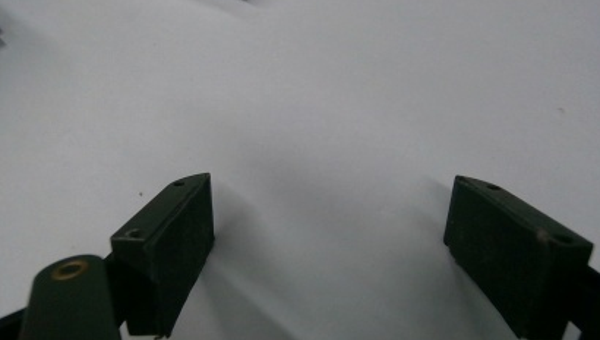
Please tell me the depth of the spot at pixel (327, 261) as seen from the camera. In cm, please. Round it. Format: JSON
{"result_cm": 10}
Please tell me the depth of the spot at pixel (338, 189) as seen from the camera. In cm, please. Round it. Format: JSON
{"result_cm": 11}
Please tell me the depth of the spot at pixel (498, 104) as seen from the camera. In cm, please. Round it. Format: JSON
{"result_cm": 13}
